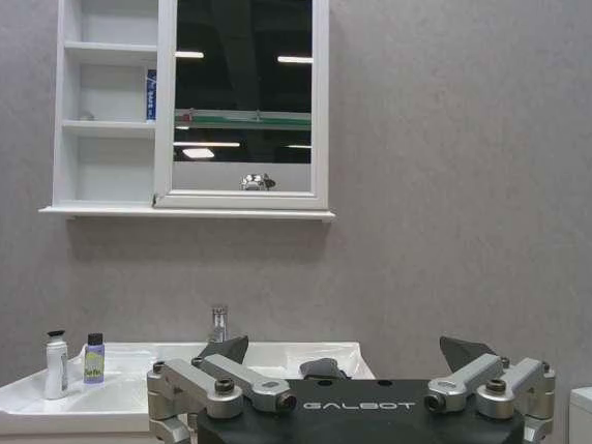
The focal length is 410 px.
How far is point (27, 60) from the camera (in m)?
1.170
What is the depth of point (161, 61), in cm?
110.0
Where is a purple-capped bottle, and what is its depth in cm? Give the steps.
Pixel: (93, 358)
Edges: (94, 333), (94, 383)
Size in pixels = 383 - 333 = 50 px
Physical size ≈ 12.2 cm
Depth = focal length * physical size / size in pixels = 410 * 12.2 / 50 = 100.0 cm
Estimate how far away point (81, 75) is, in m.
1.162
